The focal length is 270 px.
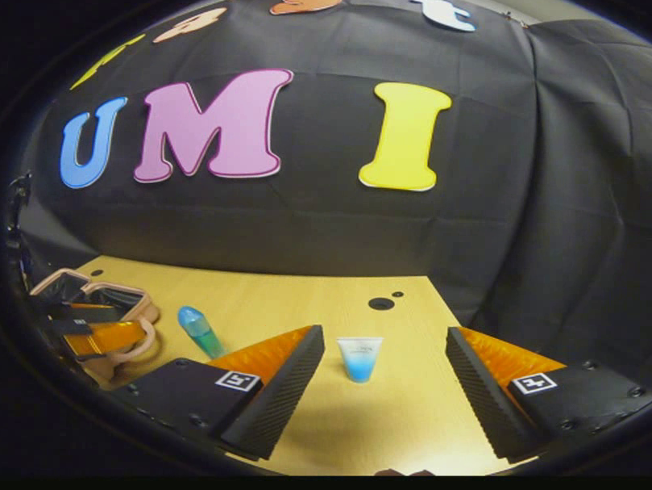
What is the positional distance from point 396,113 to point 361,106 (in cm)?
7.5

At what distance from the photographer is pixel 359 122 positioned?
46.5 cm

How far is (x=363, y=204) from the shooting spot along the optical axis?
54.7cm

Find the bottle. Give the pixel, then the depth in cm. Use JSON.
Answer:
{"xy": [199, 331], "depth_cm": 30.3}

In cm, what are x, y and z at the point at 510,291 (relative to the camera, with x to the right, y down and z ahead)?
(53.4, 16.4, 60.7)

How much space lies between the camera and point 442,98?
1.422ft

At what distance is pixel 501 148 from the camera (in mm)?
482

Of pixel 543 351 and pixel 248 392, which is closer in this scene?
pixel 248 392

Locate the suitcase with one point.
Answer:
(96, 318)

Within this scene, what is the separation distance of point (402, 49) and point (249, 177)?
45.7 cm

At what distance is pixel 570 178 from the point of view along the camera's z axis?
40.1 centimetres

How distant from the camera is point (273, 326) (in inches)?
18.24

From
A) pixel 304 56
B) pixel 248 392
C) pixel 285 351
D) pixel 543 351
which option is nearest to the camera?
pixel 248 392

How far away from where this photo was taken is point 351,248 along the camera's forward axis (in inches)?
23.77

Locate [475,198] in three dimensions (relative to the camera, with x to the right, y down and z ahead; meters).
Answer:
(0.361, -0.130, 0.541)

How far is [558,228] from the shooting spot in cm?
45.1

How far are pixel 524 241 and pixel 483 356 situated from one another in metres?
0.66

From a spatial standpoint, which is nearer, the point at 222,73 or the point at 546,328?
the point at 222,73

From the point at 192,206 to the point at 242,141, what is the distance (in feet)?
0.66
